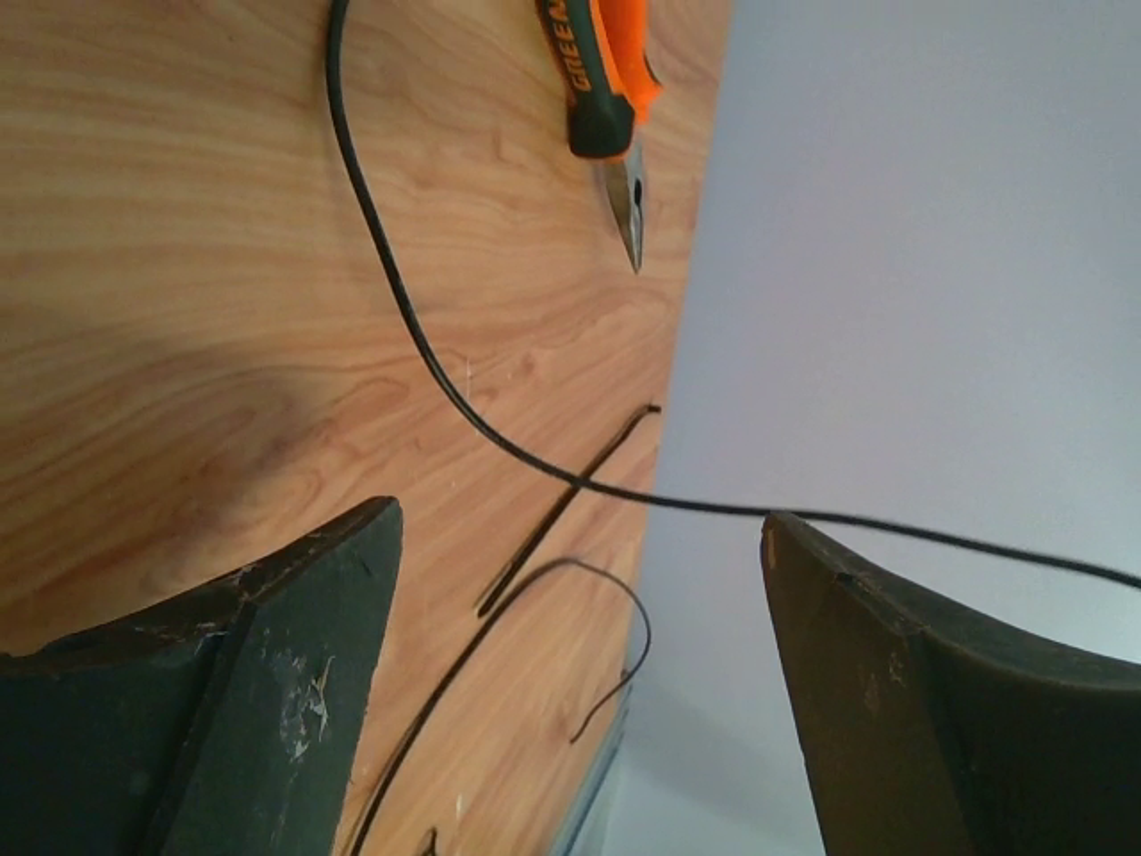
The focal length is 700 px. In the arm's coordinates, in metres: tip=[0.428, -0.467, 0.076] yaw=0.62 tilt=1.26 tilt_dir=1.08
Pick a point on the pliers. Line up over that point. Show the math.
Pliers: at (596, 36)
Going straight down, the gripper lands at: (344, 469)
Gap right in the picture ~ 0.107 m
Gap up in the picture ~ 0.100 m
Picture right, in the arm's axes = (cos(yaw), sin(yaw)) = (cos(0.62), sin(0.62)) = (0.814, 0.581)
Picture up, in the arm's axes = (-sin(yaw), cos(yaw)) = (-0.581, 0.814)
Move = gap right * picture right + gap up * picture up = 0.107 * (0.814, 0.581) + 0.100 * (-0.581, 0.814) = (0.029, 0.144) m
Target = tip + move = (0.428, -0.467) + (0.029, 0.144) = (0.457, -0.323) m
Length of the move = sqrt(0.029**2 + 0.144**2) = 0.147 m
Lined up already (within 0.02 m)? 0.147 >= 0.02, so no
